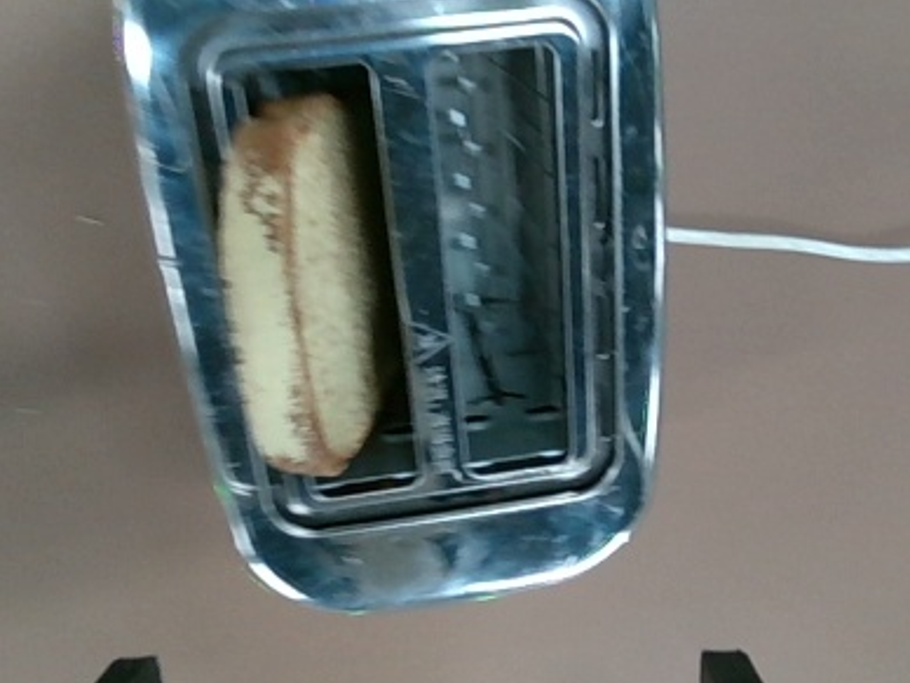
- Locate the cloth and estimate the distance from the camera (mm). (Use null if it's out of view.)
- null
